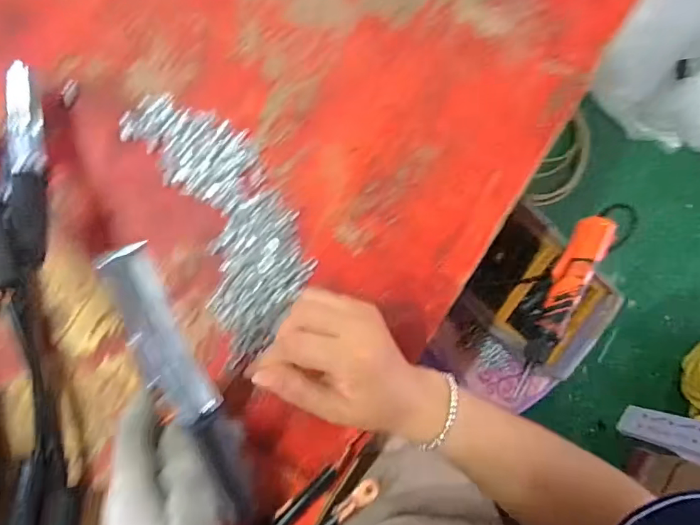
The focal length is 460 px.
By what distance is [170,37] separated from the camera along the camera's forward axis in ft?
1.221

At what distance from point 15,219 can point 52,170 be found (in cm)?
8.4

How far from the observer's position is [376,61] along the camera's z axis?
402 millimetres

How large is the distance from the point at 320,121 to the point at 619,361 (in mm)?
1378

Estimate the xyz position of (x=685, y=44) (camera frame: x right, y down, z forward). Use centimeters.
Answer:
(88.8, -57.4, 133.8)

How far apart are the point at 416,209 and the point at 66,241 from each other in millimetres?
274

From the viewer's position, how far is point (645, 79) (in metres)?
1.450

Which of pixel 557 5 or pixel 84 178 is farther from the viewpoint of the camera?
pixel 557 5

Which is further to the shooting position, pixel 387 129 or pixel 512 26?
pixel 512 26

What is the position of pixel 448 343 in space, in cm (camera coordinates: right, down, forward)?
(15.1, 12.9, 73.0)

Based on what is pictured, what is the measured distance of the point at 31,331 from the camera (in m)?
0.311

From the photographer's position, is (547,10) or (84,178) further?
(547,10)

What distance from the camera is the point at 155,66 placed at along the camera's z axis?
0.366 meters

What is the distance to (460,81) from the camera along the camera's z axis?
0.417m

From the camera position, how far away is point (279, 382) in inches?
10.34

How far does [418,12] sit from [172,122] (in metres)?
0.227

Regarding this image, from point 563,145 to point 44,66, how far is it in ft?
4.328

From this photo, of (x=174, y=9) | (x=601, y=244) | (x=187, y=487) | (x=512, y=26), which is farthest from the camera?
(x=601, y=244)

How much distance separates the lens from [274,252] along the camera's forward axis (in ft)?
1.184

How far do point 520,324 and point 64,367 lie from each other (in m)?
0.609

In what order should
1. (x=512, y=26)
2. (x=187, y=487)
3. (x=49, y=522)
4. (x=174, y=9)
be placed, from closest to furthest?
(x=187, y=487), (x=49, y=522), (x=174, y=9), (x=512, y=26)

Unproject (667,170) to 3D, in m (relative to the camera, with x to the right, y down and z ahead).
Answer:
(1.010, -0.289, 1.580)

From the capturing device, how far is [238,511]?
325 millimetres
